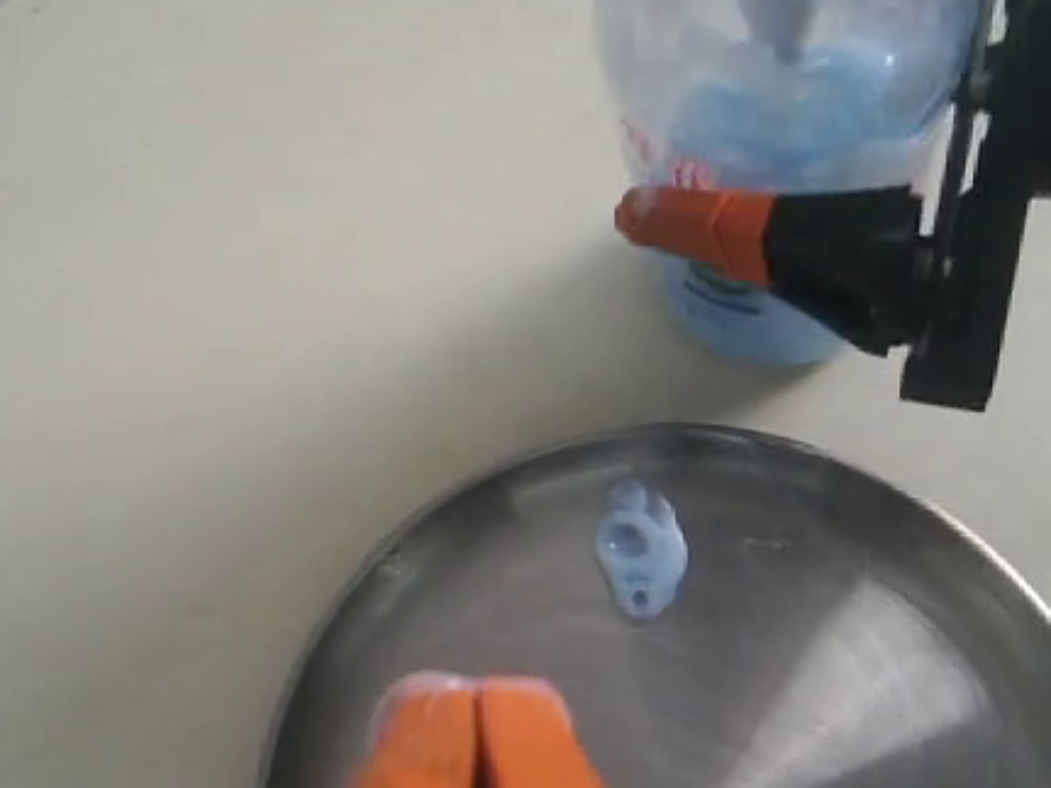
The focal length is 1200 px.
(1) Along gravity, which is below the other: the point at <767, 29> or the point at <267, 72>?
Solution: point at <267, 72>
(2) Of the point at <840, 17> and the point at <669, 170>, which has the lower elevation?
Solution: point at <669, 170>
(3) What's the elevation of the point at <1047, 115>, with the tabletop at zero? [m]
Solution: 0.185
